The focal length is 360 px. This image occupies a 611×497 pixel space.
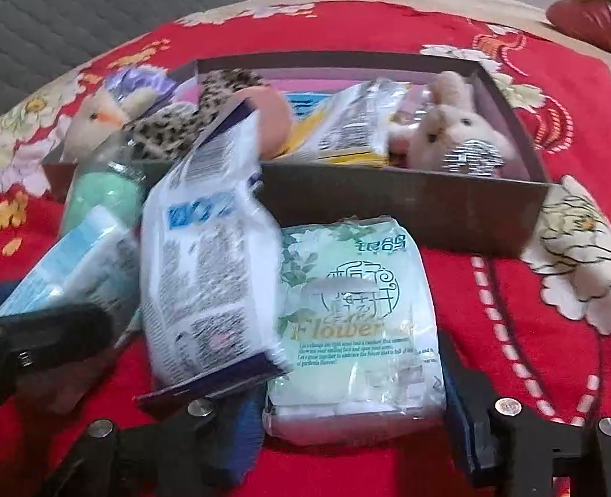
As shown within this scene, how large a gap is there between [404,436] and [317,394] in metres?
0.034

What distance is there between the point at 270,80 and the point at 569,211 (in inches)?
11.84

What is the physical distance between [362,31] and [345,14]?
110 millimetres

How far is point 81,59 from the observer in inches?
22.76

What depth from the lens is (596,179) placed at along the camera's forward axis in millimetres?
182

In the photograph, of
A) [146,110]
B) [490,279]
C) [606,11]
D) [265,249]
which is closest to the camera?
[265,249]

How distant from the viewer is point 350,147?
14.6 cm

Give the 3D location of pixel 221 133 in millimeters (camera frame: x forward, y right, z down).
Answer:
(127, -33, -43)

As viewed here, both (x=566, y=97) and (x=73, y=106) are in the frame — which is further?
(x=73, y=106)

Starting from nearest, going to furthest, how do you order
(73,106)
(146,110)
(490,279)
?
1. (490,279)
2. (146,110)
3. (73,106)

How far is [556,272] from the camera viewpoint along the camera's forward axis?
5.17 inches

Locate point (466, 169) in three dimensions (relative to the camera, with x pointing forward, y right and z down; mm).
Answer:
(135, 66, -34)

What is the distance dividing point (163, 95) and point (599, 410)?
29.6cm

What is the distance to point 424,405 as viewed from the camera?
0.086 meters

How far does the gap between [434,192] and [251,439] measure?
0.110 metres

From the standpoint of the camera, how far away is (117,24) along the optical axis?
2.077 ft

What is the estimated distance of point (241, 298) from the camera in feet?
0.307

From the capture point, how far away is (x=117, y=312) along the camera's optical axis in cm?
11.7

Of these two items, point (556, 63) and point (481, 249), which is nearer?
point (481, 249)

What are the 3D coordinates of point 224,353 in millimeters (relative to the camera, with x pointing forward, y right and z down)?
(88, -22, 27)

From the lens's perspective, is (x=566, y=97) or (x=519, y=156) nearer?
(x=519, y=156)

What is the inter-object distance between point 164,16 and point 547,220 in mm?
1008

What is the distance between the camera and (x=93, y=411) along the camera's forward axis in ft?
0.364
